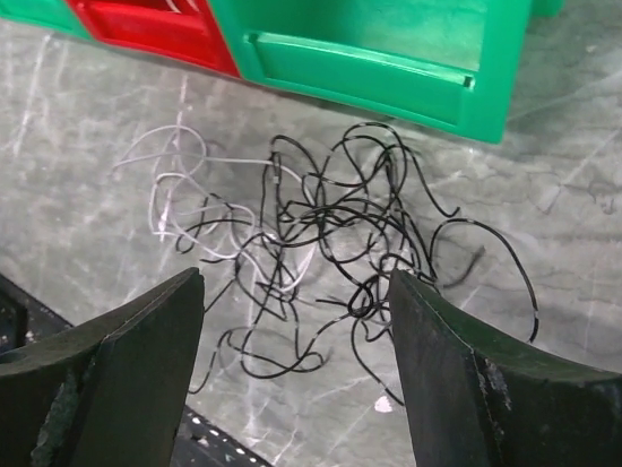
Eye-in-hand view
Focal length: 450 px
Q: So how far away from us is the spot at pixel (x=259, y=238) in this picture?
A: Somewhere near 25.5 centimetres.
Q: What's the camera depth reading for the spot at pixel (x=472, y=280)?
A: Somewhere near 19.6 centimetres.
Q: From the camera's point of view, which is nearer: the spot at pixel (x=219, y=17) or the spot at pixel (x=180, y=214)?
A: The spot at pixel (x=219, y=17) is closest.
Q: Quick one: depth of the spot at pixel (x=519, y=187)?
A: It's roughly 18.2 centimetres from the lens.
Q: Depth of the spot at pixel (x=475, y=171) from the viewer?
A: Roughly 19.0 centimetres.
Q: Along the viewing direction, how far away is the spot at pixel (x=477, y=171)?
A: Close to 19.0 centimetres.
